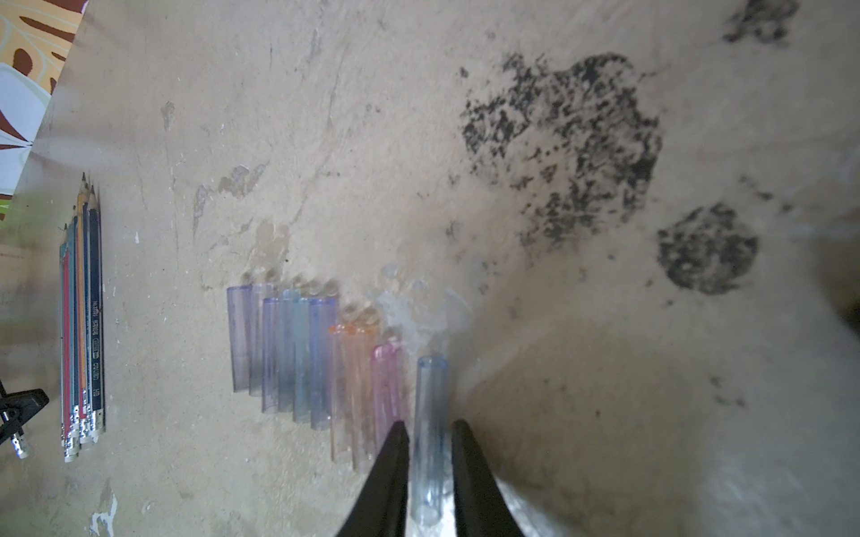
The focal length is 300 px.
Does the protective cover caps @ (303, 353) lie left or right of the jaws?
left
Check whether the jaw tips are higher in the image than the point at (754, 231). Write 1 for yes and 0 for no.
0
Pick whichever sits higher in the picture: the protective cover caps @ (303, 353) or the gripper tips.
the protective cover caps @ (303, 353)
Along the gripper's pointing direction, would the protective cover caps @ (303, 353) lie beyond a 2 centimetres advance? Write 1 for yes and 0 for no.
1
